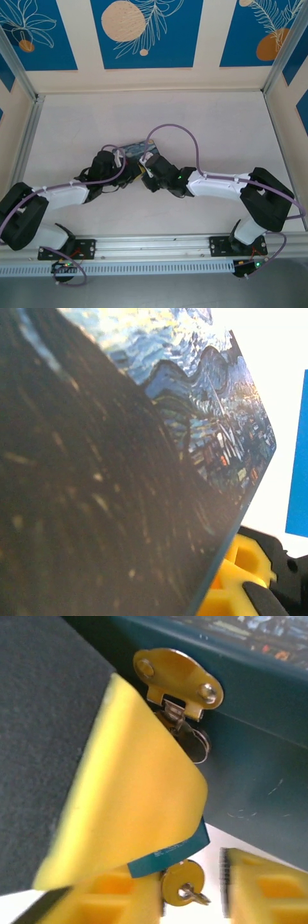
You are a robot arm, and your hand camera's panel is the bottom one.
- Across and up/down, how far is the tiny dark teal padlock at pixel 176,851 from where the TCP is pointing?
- Pointing the fingers straight at the tiny dark teal padlock at pixel 176,851 calls for a shift of 0.6 centimetres to the left and 2.1 centimetres up.
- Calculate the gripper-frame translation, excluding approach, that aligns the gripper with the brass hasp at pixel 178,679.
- For a straight-on approach to the brass hasp at pixel 178,679, shift the end effector 0.5 centimetres to the left and 6.4 centimetres up.
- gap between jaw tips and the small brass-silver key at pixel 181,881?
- The distance from the fingertips to the small brass-silver key at pixel 181,881 is 2.0 centimetres.
